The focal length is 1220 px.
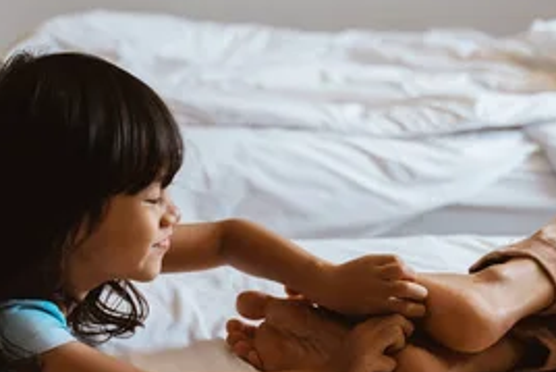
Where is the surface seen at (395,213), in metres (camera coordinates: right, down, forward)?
(0.18, 0.04, 1.90)

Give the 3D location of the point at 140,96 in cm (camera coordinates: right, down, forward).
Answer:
(-13, -8, 113)

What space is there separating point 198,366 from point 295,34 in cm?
133

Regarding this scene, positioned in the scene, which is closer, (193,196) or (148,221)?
(148,221)

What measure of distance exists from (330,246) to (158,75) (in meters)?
0.66

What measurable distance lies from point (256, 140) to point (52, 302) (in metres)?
0.81

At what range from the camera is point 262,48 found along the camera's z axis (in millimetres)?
2353

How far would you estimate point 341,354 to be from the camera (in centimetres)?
118

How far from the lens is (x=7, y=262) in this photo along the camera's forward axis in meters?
1.10

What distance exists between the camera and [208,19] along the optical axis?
285 centimetres

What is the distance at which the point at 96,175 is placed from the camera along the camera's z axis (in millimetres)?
1093

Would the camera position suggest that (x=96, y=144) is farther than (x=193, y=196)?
No

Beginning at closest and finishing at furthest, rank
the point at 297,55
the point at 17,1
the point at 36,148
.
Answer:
the point at 36,148
the point at 297,55
the point at 17,1

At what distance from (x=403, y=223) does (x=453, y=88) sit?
1.05 ft

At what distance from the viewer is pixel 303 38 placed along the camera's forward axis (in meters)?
2.43

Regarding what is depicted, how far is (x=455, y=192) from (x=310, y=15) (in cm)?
106

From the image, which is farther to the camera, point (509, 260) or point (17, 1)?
point (17, 1)

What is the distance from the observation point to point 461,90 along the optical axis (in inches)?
82.9

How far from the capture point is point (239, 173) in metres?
1.87

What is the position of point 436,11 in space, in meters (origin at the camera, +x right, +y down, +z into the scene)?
(0.37, -0.41, 2.90)

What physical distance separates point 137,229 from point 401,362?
0.91 feet

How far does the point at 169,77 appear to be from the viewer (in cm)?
210

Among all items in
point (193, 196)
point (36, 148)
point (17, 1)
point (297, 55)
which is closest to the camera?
point (36, 148)
